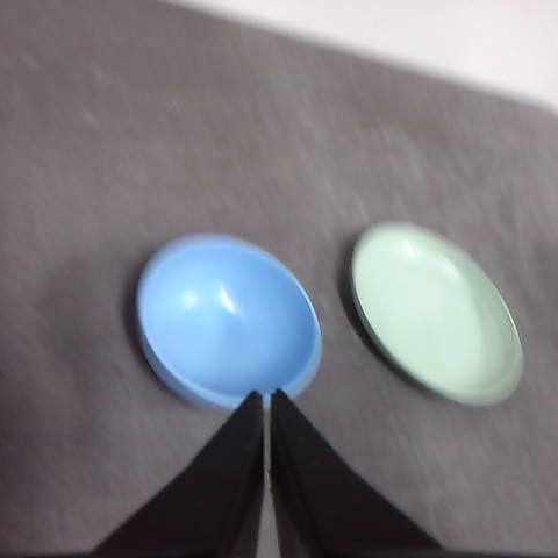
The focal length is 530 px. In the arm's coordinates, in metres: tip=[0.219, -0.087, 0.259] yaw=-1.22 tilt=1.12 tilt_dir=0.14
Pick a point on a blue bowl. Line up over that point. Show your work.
Blue bowl: at (229, 320)
Going straight down, the gripper lands: below the image
Error right in the image ≈ 0.059 m
Error up in the image ≈ 0.193 m
Image right, in the arm's axes = (cos(yaw), sin(yaw)) = (cos(-1.22), sin(-1.22)) = (0.344, -0.939)
Image up, in the arm's axes = (-sin(yaw), cos(yaw)) = (0.939, 0.344)
Move = error right · image right + error up · image up = 0.059 · (0.344, -0.939) + 0.193 · (0.939, 0.344) = (0.202, 0.011) m
New position = tip + move = (0.219, -0.087) + (0.202, 0.011) = (0.421, -0.076) m
Length of the move = √(0.202² + 0.011²) = 0.202 m
Lined up already (within 0.02 m)? 0.202 ≥ 0.02, so no
